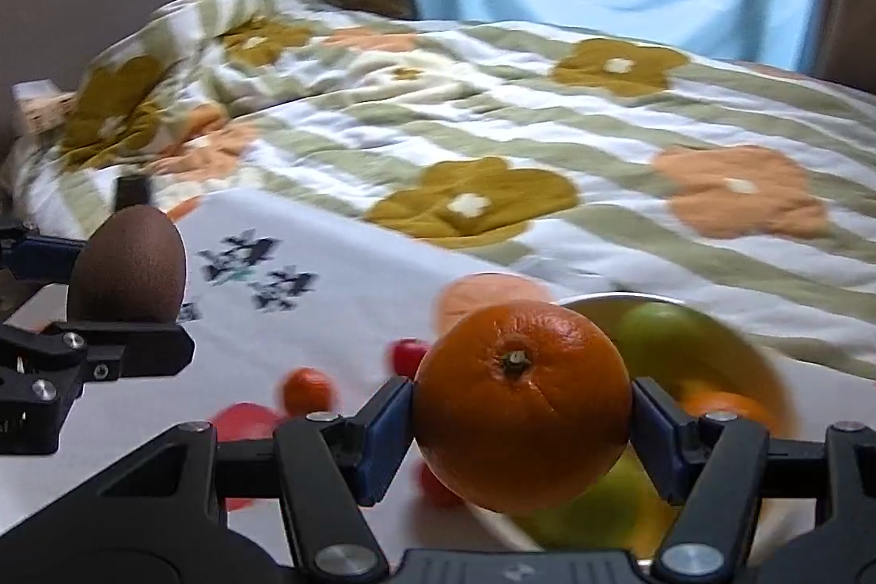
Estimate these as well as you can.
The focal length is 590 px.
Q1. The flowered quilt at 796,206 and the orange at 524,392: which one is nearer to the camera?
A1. the orange

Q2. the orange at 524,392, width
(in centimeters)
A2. 4.7cm

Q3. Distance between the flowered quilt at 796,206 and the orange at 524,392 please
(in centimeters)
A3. 83.1cm

